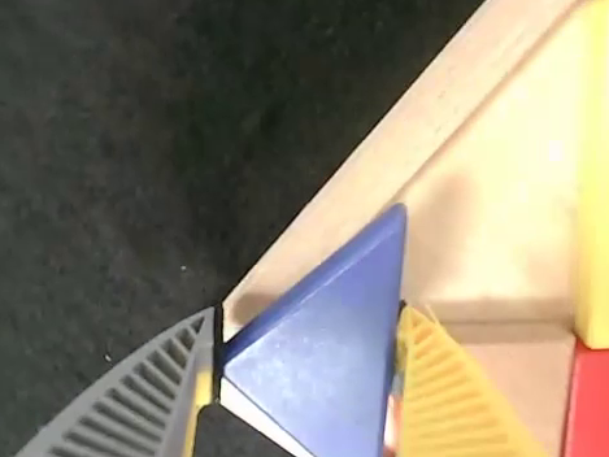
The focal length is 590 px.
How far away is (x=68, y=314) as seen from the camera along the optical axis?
0.438 feet

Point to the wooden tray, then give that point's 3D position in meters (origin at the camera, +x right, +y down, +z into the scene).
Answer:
[474,51], at (0.029, -0.031, 0.106)

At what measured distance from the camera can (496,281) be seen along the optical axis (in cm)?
12.2

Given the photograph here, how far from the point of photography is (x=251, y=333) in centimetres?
11.7

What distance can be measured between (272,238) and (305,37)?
0.134 feet

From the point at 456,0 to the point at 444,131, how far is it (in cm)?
2.3

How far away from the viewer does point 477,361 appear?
0.404 feet

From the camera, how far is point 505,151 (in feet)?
0.372

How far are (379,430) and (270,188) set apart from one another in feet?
0.178

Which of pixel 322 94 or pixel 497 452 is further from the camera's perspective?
pixel 322 94

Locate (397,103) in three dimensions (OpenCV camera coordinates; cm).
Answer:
(1.7, -2.3, 11.3)

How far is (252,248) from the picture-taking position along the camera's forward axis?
0.126m

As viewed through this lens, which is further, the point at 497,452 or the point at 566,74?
the point at 566,74

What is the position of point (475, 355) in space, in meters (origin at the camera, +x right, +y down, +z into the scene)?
(0.035, 0.026, 0.123)

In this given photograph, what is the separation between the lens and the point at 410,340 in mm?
112

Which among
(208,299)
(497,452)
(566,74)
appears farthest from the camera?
(208,299)

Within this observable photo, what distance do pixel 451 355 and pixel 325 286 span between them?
25mm

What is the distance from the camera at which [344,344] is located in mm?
114
